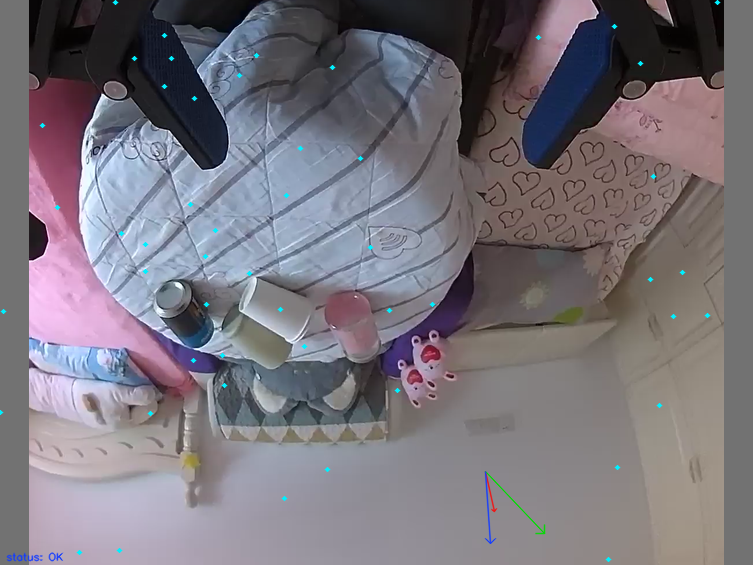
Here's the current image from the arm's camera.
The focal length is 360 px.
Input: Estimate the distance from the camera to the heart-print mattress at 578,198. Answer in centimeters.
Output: 99.1
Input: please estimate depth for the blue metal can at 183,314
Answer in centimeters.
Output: 45.2
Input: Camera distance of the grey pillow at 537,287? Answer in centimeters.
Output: 118.1
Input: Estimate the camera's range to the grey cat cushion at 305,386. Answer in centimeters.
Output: 115.2
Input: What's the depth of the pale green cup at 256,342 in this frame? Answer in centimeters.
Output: 52.9
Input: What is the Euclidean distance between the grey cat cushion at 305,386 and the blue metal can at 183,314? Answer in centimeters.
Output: 76.3
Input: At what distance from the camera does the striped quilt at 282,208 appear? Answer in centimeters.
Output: 37.6
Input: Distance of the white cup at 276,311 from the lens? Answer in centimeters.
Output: 47.2
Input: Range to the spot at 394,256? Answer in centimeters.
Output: 46.1
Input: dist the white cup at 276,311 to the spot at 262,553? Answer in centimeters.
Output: 123.5
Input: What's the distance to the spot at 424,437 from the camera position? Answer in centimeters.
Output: 145.5
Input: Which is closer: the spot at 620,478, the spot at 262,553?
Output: spot at 262,553
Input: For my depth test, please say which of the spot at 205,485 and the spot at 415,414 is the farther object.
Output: spot at 415,414
